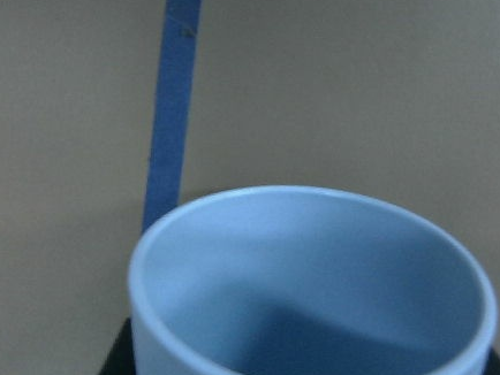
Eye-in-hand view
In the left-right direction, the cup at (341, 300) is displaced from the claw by 1.5 cm to the right.
